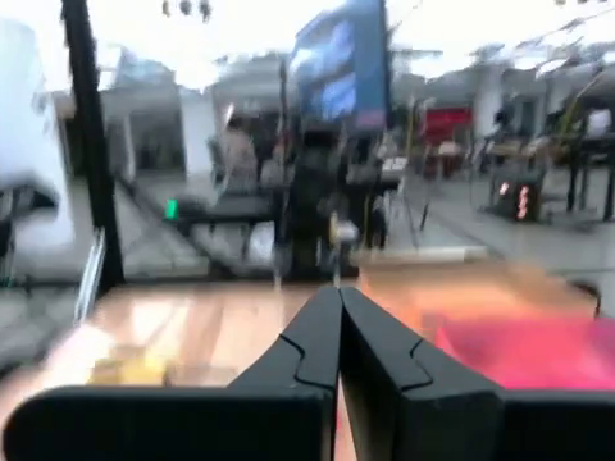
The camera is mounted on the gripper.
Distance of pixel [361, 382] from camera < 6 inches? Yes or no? Yes.
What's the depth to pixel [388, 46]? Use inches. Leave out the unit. 40.3
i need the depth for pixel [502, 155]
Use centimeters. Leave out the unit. 483.2
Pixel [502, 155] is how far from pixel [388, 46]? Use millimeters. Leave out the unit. 4352
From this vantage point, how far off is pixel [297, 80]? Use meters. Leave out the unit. 1.546
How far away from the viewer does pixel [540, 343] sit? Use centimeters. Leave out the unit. 45.3
